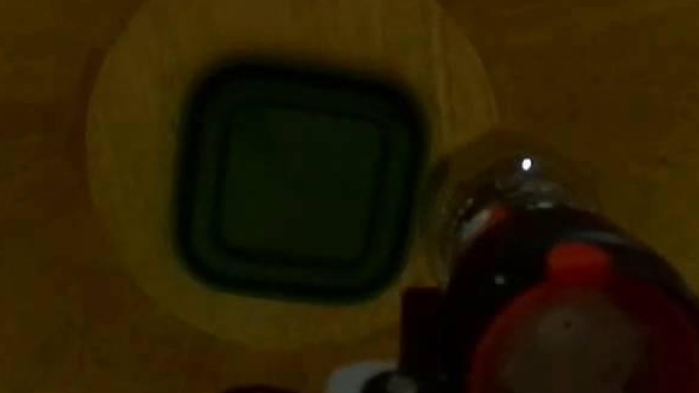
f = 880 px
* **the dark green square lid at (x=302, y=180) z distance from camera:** 0.330 m
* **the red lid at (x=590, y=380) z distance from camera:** 0.143 m
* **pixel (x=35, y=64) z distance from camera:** 0.288 m
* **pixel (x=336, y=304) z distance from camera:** 0.345 m
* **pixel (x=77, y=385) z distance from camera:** 0.298 m
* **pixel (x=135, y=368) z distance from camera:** 0.318 m
